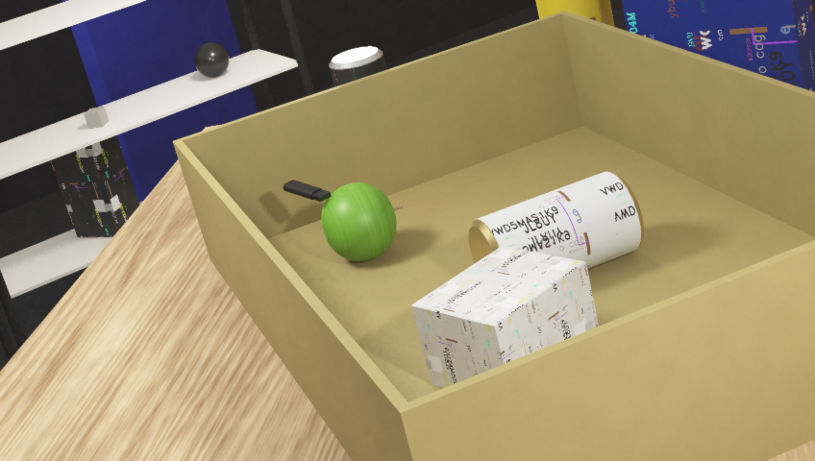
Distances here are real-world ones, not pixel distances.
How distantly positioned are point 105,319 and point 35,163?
994 mm

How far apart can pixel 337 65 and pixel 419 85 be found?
7.9 centimetres

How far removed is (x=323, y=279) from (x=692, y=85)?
0.35 meters

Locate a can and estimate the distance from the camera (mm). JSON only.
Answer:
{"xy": [567, 223], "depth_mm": 1031}

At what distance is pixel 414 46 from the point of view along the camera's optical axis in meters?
5.07

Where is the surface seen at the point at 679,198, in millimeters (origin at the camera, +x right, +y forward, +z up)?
(228, 1155, 27)

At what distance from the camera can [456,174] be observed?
132.7 centimetres

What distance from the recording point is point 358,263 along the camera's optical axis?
118.5cm

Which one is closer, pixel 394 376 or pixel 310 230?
pixel 394 376

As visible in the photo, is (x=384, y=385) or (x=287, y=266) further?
(x=287, y=266)

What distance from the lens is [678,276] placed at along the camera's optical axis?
1026 mm

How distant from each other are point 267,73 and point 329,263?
1.15 meters

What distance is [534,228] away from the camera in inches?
40.42

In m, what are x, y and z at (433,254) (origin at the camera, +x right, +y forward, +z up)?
(0.022, 1.165, -0.021)

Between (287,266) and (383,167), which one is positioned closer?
(287,266)

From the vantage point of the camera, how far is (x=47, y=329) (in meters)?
1.22

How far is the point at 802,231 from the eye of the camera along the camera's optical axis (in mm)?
1045

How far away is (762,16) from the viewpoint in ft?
4.11
